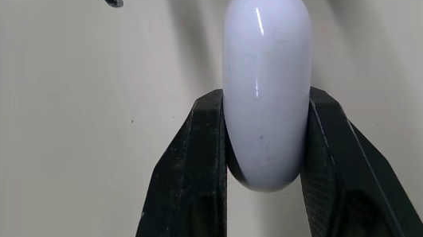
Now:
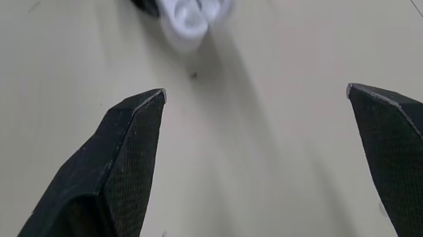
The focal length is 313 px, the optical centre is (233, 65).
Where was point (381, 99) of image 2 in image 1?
on the gripper
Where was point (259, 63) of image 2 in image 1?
[367, 49]
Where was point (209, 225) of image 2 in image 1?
out of view
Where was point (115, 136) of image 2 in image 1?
on the gripper
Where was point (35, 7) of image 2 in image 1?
out of view
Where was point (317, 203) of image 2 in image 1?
out of view
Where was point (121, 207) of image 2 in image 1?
on the gripper
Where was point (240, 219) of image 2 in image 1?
out of view
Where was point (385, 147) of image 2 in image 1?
on the gripper
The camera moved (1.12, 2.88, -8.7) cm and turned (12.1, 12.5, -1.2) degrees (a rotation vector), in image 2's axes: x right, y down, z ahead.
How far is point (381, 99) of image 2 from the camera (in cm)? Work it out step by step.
Match in image 1: it moves with the camera, so can't triangulate
Estimated depth ≈ 8.3 cm
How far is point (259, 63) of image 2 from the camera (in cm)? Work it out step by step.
Match in image 1: (367, 49)
Lens distortion: small
With the camera's turn undone = (367, 49) rotated by (-12.1, -12.5, 1.2) degrees = (293, 117)
Parallax in y = 117 - 63 = 54 px
Pixels from centre = 117 - 65 = 52 px
Depth = (focal length × move down - pixels from centre × move ahead) / parallax = (313 × 2.88 - 52 × (-8.7)) / 54 = (901.44 - (-452.4)) / 54 = 1353.84 / 54 = 25.1 cm
